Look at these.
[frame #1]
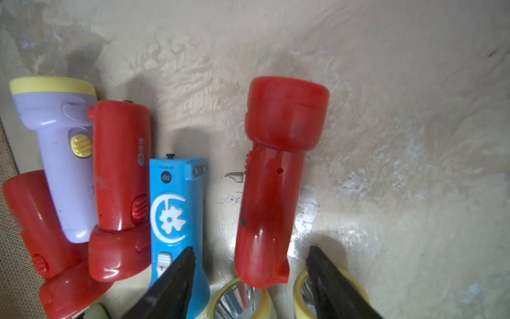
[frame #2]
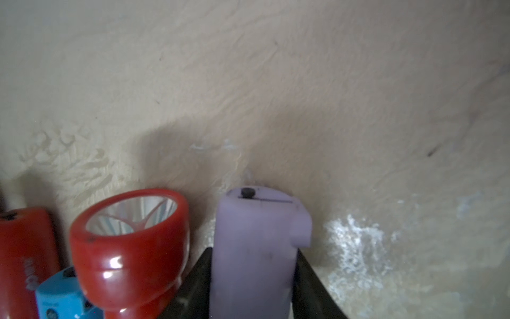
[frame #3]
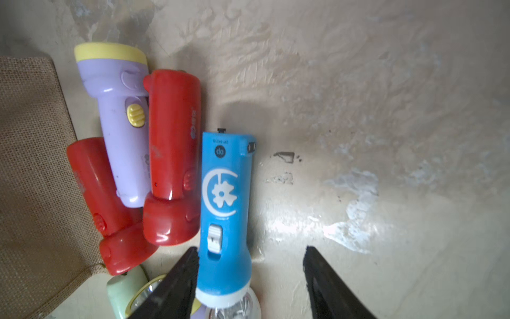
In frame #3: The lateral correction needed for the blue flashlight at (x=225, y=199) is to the left.
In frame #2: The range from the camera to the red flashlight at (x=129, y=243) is 6.5 cm.
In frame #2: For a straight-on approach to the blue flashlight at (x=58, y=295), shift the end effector 10.9 cm left and 2.1 cm down.
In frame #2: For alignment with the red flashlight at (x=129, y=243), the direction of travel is left.
